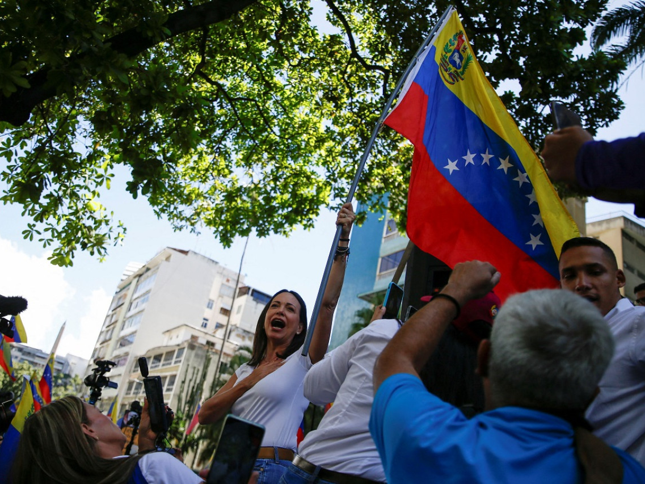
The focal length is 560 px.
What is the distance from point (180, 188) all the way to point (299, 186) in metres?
2.44

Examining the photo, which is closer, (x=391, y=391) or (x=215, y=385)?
(x=391, y=391)

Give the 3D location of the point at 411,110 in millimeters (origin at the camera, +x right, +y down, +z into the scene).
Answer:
(606, -892, 3809)

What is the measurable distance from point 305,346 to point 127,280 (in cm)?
7957

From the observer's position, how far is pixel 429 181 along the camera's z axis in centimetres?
346

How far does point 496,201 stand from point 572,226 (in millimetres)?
471

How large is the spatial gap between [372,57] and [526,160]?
6.71 metres

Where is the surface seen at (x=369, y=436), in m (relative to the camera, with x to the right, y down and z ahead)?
(0.18, 0.73, 2.11)

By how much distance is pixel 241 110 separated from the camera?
10760 millimetres

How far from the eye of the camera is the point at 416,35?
8372mm

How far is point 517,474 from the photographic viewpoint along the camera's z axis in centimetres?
116

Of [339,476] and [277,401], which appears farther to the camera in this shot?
[277,401]

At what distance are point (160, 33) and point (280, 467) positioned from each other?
4.31 m

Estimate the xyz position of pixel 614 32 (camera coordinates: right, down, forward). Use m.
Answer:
(8.14, -5.84, 15.63)

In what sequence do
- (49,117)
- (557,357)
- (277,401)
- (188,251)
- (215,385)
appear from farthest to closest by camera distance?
1. (188,251)
2. (215,385)
3. (49,117)
4. (277,401)
5. (557,357)

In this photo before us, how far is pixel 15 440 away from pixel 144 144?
14.6 ft

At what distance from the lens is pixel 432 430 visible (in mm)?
1202

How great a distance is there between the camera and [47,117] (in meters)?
8.11

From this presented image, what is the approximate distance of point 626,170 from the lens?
134 cm

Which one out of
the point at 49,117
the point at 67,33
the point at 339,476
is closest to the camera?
the point at 339,476

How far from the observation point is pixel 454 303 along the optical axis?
144 cm

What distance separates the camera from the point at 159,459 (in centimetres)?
237

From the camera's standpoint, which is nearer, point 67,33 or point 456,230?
point 456,230
